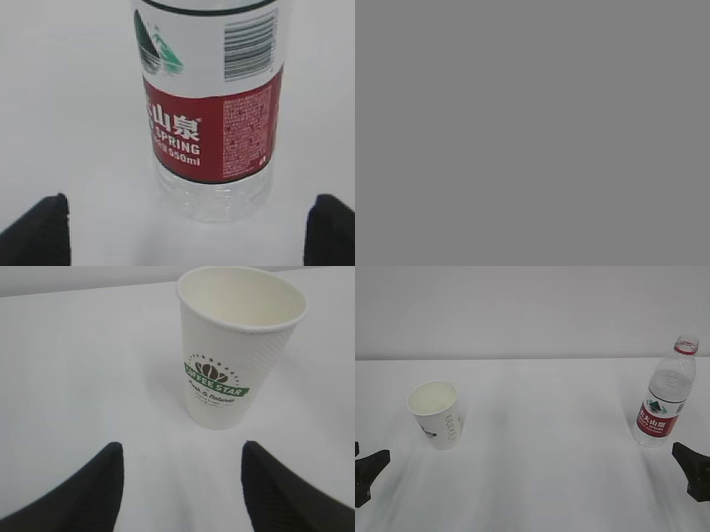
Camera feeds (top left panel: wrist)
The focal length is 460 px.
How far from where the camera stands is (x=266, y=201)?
0.246 metres

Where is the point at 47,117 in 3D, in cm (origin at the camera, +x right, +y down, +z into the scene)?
(-8.5, -1.0, 30.4)

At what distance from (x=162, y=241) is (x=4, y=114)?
0.481ft

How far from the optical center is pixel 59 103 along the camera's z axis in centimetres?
31.3

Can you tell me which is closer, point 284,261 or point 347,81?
point 284,261

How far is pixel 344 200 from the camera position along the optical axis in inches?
9.51

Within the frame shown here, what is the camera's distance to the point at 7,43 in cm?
36.8

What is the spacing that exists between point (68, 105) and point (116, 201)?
0.090 m

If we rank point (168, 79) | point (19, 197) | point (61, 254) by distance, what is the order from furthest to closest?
point (19, 197) → point (168, 79) → point (61, 254)

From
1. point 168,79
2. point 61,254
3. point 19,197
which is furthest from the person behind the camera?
point 19,197

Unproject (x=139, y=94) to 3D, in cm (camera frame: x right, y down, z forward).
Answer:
(-2.6, -2.6, 31.4)

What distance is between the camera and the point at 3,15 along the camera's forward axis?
400 millimetres

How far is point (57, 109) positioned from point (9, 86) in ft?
0.155

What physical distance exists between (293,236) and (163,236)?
64 millimetres

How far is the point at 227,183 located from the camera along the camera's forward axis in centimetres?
21.4

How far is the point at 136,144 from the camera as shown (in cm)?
28.1

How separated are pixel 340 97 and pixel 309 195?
86mm

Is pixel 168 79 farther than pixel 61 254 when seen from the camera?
Yes

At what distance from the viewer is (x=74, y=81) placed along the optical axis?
328 mm

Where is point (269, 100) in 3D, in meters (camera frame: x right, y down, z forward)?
(0.038, -0.013, 0.189)

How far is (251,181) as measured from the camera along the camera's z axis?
0.220 metres

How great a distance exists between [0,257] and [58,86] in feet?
0.823
